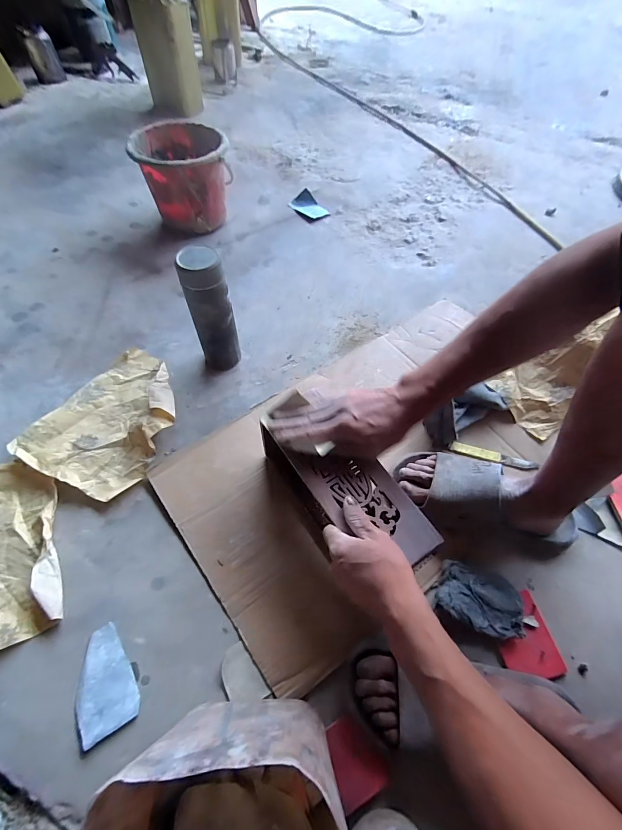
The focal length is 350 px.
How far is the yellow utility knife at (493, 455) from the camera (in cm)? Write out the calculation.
Opposite edges: (449, 446), (537, 468)
Physical size parallel to the image plane ≈ 15.4 cm
Size in pixels = √((537 − 449)² + (468 − 446)²) = 91 px
Depth = focal length × physical size / size in pixels = 350 × 15.4 / 91 = 59.2 cm
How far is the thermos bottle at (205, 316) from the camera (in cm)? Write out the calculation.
Opposite edges: (192, 244), (227, 371)
Physical size parallel to the image plane ≈ 22.5 cm
Size in pixels = √((227 − 192)² + (371 − 244)²) = 132 px
Depth = focal length × physical size / size in pixels = 350 × 22.5 / 132 = 59.7 cm
